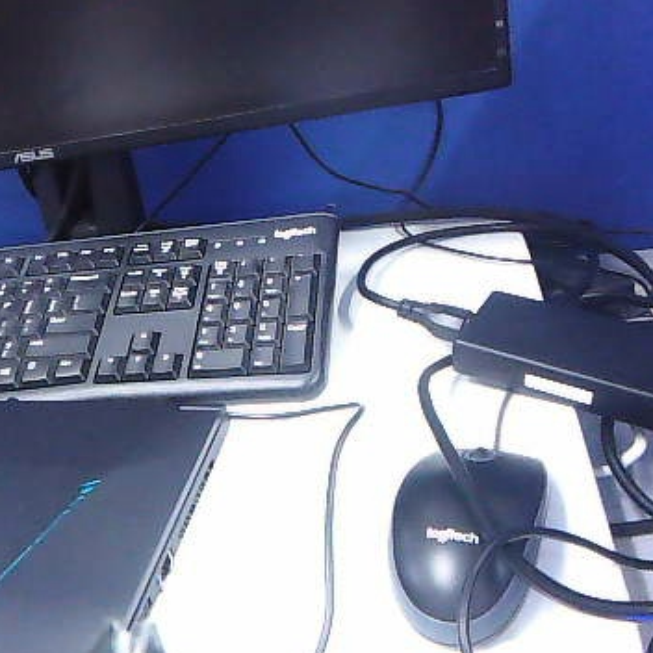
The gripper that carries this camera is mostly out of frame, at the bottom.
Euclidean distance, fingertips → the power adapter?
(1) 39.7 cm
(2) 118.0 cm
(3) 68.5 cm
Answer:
1
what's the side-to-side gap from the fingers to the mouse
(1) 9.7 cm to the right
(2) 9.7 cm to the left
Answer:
1
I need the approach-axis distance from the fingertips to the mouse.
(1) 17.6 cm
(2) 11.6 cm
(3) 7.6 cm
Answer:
1
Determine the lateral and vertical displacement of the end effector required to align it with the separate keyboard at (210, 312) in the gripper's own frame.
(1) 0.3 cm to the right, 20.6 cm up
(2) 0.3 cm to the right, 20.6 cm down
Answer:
2
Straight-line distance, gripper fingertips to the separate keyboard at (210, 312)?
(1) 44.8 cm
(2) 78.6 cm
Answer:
1
